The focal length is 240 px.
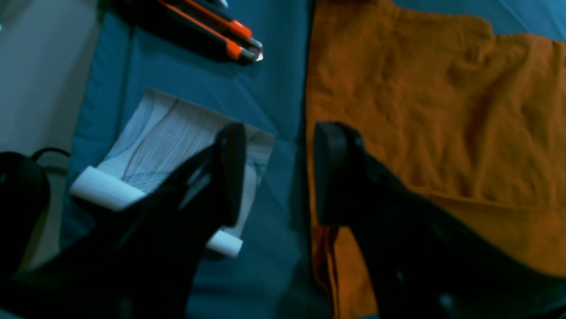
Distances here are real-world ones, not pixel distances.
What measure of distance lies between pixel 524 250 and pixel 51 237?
0.402 m

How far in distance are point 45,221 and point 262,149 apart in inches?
7.08

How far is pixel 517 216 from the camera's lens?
0.221 meters

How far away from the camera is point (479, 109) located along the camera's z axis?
24.0 cm

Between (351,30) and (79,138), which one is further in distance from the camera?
(351,30)

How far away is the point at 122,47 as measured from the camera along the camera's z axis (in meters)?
0.210

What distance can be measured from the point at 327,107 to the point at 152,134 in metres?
0.153

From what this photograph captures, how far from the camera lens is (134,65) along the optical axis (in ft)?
0.683

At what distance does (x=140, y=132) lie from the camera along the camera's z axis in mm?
197

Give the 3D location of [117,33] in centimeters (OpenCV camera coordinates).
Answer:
(-15.1, -11.4, 21.1)

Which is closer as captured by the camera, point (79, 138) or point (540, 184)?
point (79, 138)

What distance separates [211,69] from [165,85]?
0.042 meters

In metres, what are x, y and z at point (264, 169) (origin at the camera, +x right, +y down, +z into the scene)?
(-0.020, 0.006, 0.207)

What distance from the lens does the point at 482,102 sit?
9.51 inches

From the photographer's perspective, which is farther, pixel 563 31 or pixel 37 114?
pixel 563 31

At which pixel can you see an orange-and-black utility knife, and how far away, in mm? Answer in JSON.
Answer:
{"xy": [208, 28], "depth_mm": 209}

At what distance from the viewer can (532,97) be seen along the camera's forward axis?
0.816ft

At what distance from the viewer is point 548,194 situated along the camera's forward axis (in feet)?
0.750
